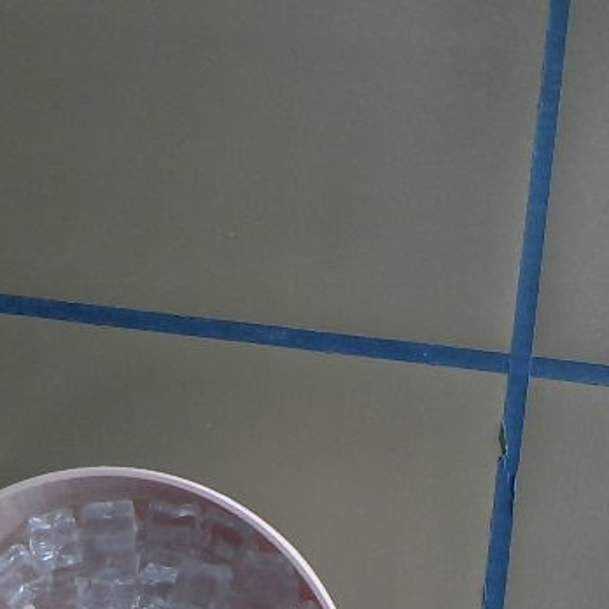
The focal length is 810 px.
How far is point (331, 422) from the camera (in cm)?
40.0
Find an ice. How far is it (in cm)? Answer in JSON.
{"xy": [18, 574], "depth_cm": 34.8}
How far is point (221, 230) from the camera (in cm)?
41.8
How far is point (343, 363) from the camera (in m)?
0.404
